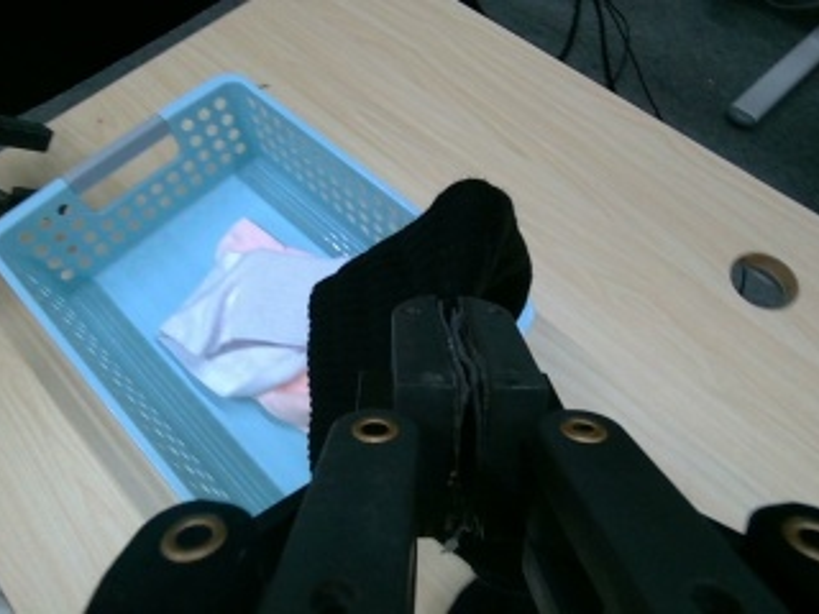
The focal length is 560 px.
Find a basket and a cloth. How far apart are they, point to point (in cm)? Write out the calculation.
Basket: pixel (98, 249), depth ≈ 41.5 cm
Cloth: pixel (234, 331), depth ≈ 37.9 cm
Difference across the image ≈ 12.8 cm
Depth difference = 41.5 − 37.9 = 3.6 cm
Total distance = √(difference across the image² + depth difference²) = √(12.8² + 3.6²) = 13.3 cm
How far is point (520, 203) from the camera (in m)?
0.46
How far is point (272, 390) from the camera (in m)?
0.37
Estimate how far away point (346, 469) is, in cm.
6.4
